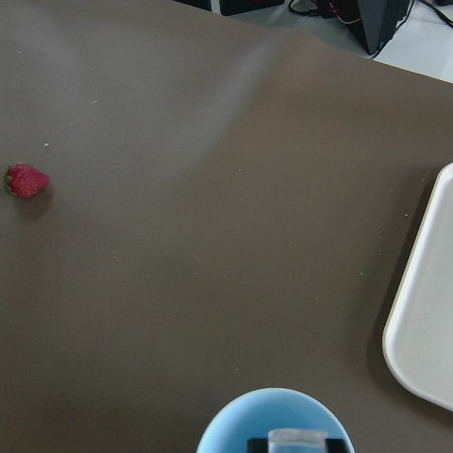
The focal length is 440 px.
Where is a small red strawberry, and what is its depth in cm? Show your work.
Location: (24, 181)
Endpoints: (17, 196), (32, 167)
Apparent size = √((32 − 17)² + (196 − 167)²) = 33 px
Real size ≈ 2.9 cm
Depth = focal length × real size ÷ apparent size = 440 × 2.9 ÷ 33 = 38.7 cm
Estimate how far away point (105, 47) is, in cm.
52.5
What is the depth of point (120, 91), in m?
0.480
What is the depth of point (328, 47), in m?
0.503
